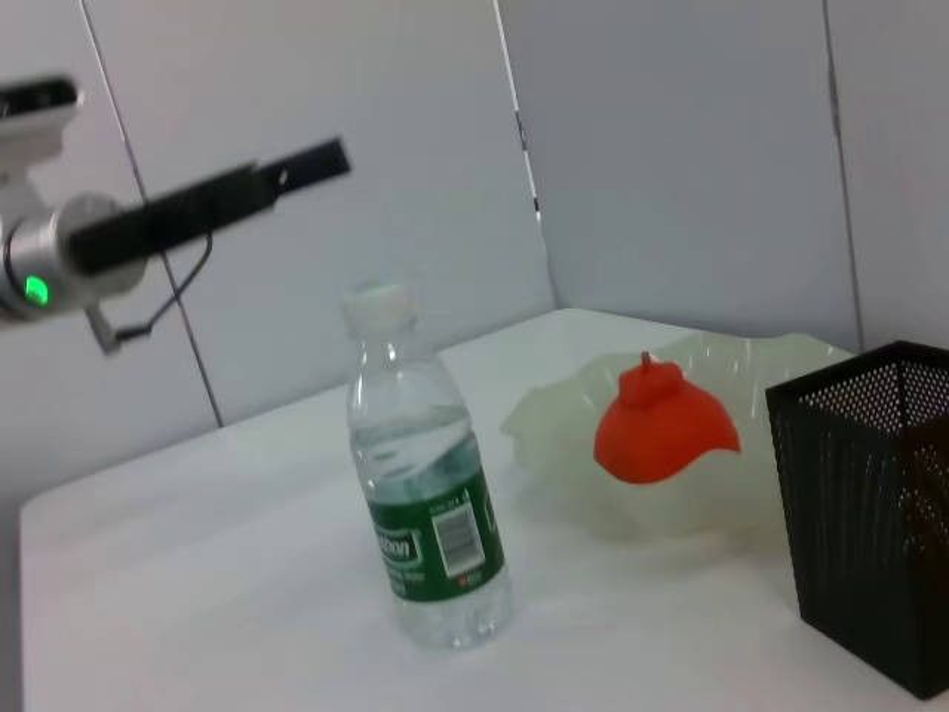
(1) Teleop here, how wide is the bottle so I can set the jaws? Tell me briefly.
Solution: From the image, the width of the bottle is estimated at 0.058 m.
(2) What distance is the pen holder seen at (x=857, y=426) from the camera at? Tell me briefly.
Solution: From the lens, the pen holder seen at (x=857, y=426) is about 0.324 m away.
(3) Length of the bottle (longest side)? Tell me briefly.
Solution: The longest visible dimension of the bottle is 0.179 m.
